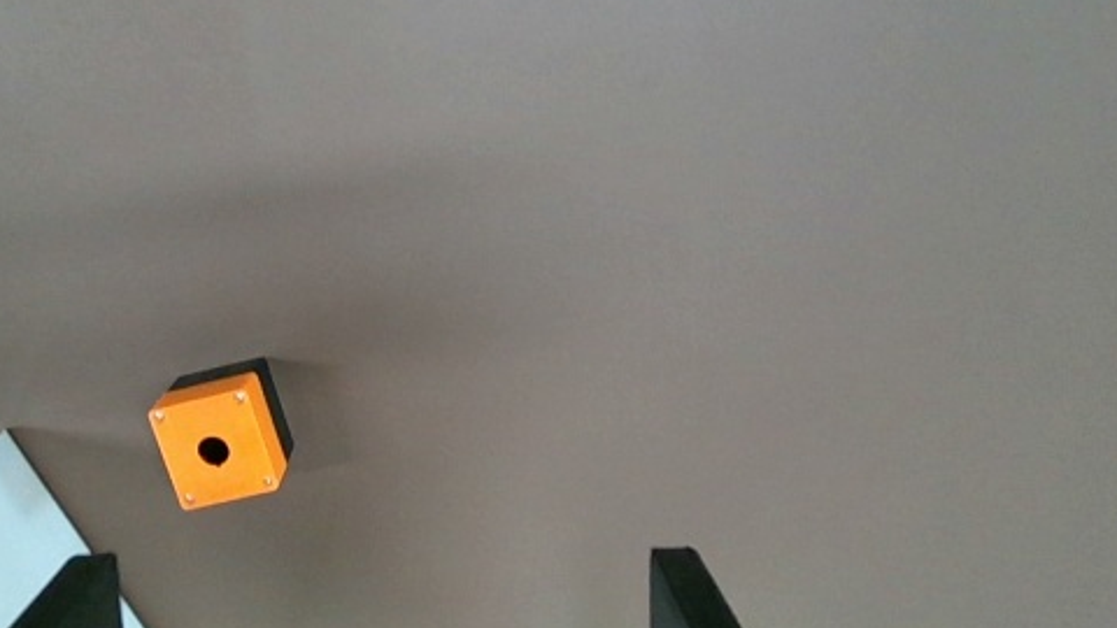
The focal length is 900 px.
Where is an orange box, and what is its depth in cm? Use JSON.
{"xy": [219, 424], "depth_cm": 61.4}
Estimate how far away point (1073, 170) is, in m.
0.621
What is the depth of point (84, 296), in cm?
66.2
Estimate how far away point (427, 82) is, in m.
0.619
